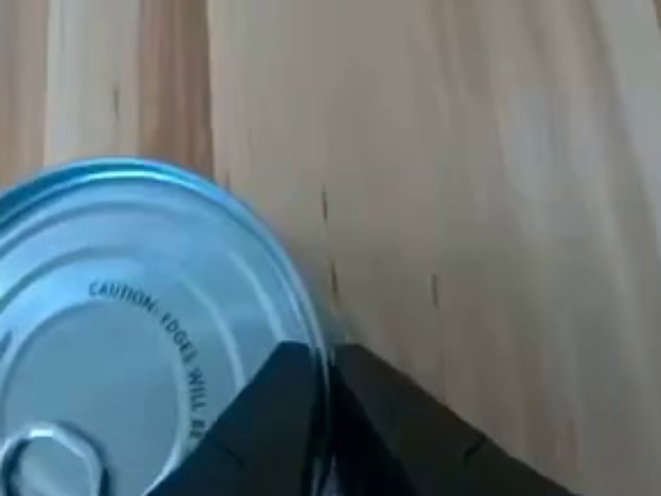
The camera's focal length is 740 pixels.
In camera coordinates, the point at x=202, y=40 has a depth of 14 centimeters.
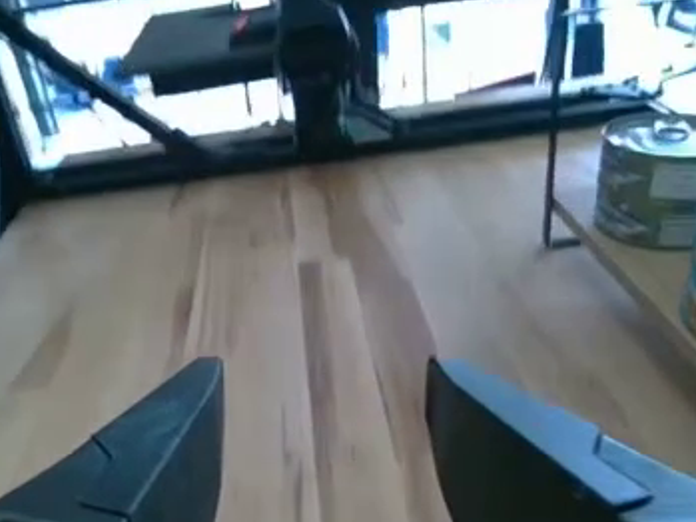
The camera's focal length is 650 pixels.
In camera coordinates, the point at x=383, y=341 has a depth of 46 centimeters.
